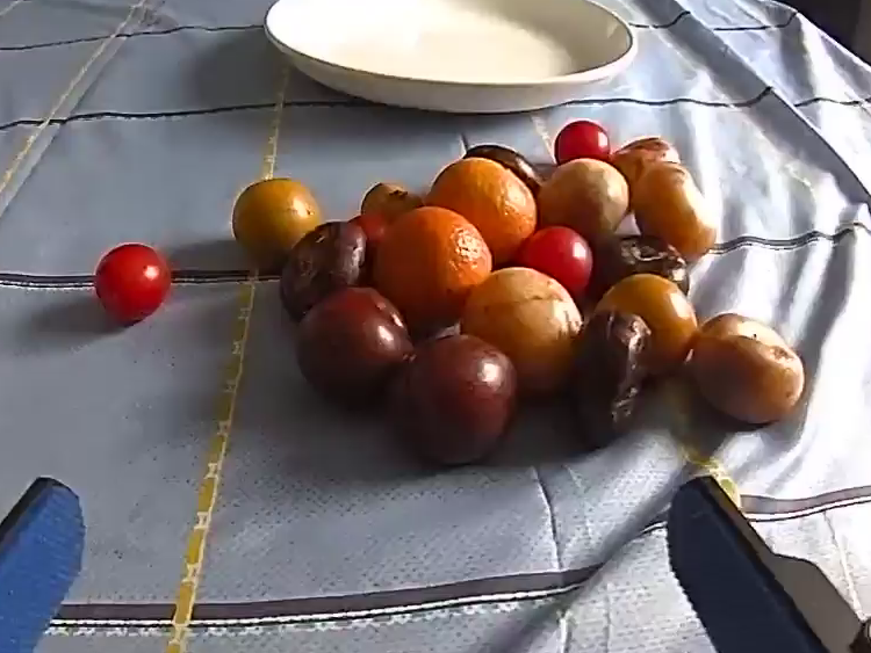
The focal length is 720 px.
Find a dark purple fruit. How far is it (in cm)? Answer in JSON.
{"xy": [452, 400], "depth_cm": 20.4}
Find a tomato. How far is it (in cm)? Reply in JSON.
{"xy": [129, 280], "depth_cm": 26.8}
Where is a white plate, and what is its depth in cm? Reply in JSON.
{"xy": [419, 38], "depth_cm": 51.4}
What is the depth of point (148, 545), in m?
0.192
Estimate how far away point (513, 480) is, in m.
0.210
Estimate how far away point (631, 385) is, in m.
0.207
